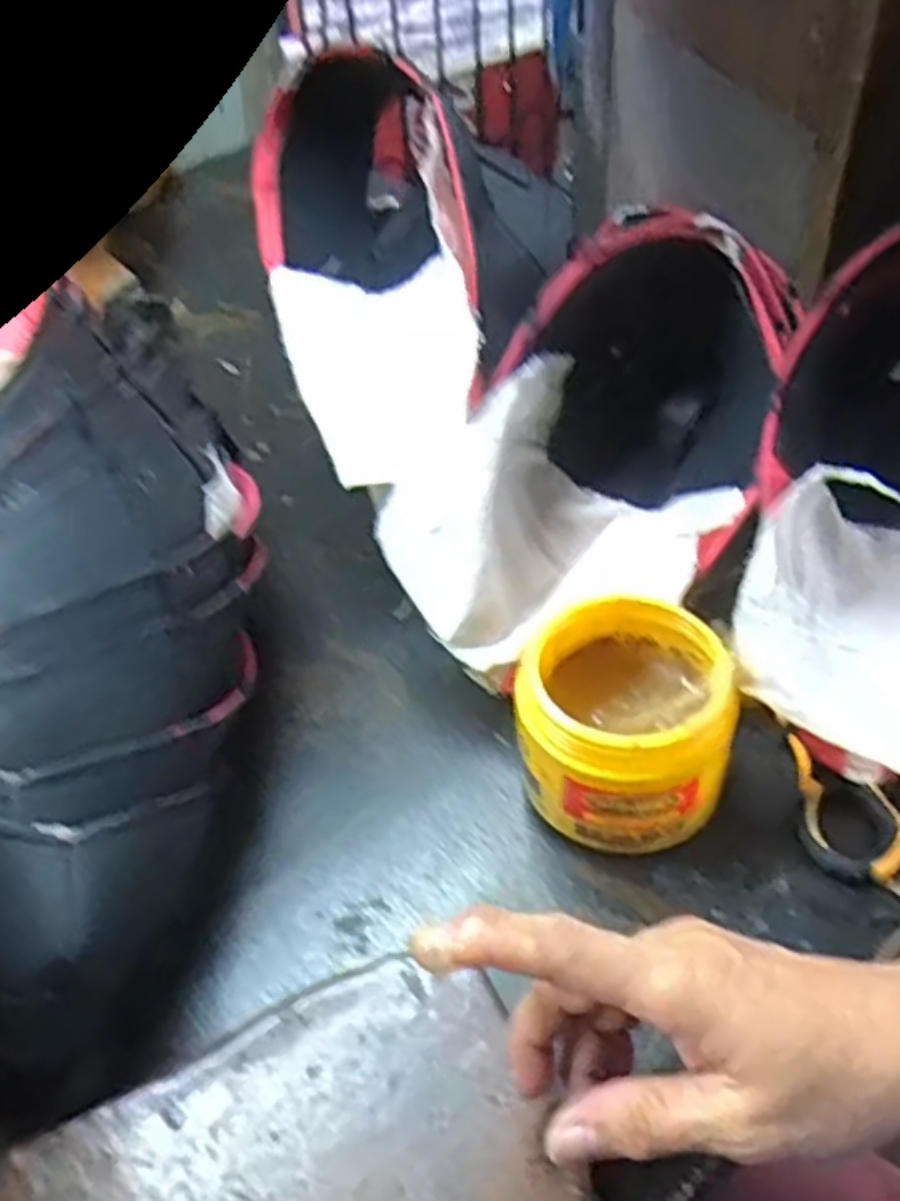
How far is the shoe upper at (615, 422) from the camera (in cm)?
52.0
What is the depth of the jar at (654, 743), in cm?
45.0
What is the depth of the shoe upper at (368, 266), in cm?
55.2
